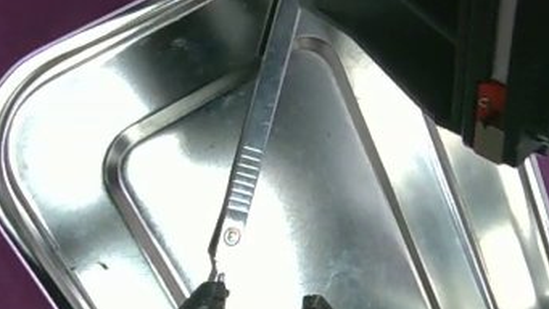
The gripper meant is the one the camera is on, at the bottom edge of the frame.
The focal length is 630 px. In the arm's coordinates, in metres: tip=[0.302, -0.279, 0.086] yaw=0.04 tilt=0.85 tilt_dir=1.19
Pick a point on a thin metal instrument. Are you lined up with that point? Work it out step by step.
Thin metal instrument: pixel (284, 16)
Spot straight below the gripper: (176, 254)
Gap right in the picture: about 0.033 m
Gap up in the picture: about 0.080 m
Picture right, in the arm's axes = (cos(yaw), sin(yaw)) = (cos(0.04), sin(0.04)) = (0.999, 0.040)
Picture up, in the arm's axes = (-sin(yaw), cos(yaw)) = (-0.040, 0.999)
Move = gap right * picture right + gap up * picture up = 0.033 * (0.999, 0.040) + 0.080 * (-0.040, 0.999) = (0.030, 0.081) m
New position = tip + move = (0.302, -0.279) + (0.030, 0.081) = (0.332, -0.198) m
Distance to move = sqrt(0.030^2 + 0.081^2) = 0.086 m
Lined up (within 0.02 m)? 0.086 >= 0.02, so no
